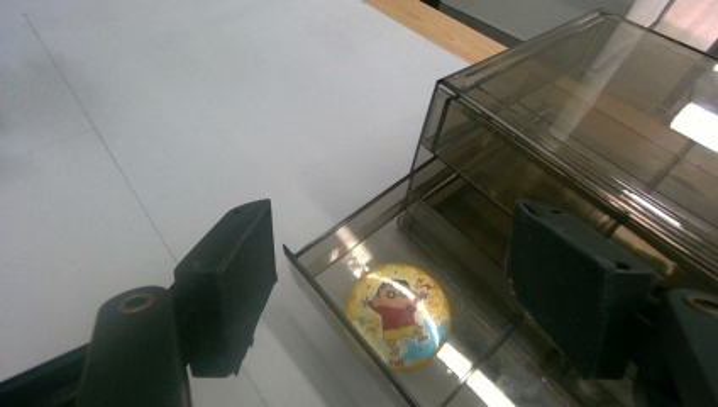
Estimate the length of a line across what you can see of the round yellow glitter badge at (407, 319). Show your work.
Real size ~ 4.1 cm
Opposite edges: (369, 272), (434, 352)
Size in the image = sqrt((434 - 369)**2 + (352 - 272)**2) = 103 px
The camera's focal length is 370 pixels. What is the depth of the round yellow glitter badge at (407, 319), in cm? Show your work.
Depth = focal length * real size / size in the image = 370 * 4.1 / 103 = 14.7 cm
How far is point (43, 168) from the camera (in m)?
0.232
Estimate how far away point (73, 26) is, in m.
0.332
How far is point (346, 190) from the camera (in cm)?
24.2
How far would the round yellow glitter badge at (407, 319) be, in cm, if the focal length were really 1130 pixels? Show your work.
Depth = focal length * real size / size in the image = 1130 * 4.1 / 103 = 45.0 cm
